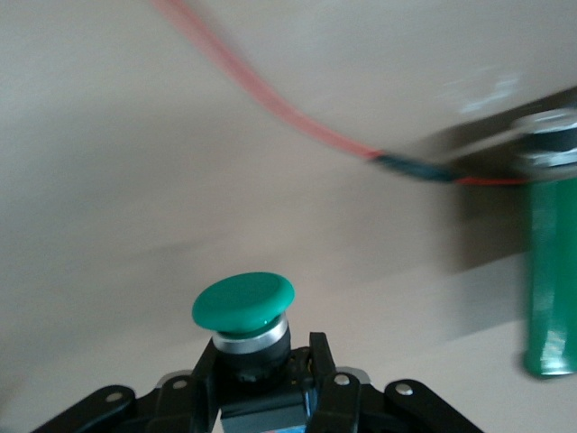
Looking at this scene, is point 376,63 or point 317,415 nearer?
point 317,415

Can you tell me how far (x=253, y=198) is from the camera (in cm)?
22.4

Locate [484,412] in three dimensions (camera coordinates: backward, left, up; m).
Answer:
(-0.359, -0.200, -0.199)

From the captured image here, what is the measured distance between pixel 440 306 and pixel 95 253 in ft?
0.857

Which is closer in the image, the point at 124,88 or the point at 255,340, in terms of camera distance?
the point at 255,340

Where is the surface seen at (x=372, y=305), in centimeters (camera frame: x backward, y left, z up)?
(-27.6, -6.4, -6.7)

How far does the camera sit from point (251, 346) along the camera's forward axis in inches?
5.00

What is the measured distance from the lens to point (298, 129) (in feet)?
0.687

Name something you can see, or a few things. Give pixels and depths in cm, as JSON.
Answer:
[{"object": "green-capped button", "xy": [244, 302], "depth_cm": 13.5}]

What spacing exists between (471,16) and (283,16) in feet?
0.353

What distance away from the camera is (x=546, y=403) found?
1.202ft

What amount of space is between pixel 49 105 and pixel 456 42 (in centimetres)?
23.0

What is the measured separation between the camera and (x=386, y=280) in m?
0.267

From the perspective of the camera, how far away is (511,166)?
0.239 metres

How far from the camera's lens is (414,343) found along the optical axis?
30.0 centimetres

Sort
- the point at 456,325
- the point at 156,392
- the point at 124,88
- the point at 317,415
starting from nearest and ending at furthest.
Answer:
the point at 317,415 → the point at 156,392 → the point at 124,88 → the point at 456,325

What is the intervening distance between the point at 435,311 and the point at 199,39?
26.1cm

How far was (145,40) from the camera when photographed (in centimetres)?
17.9
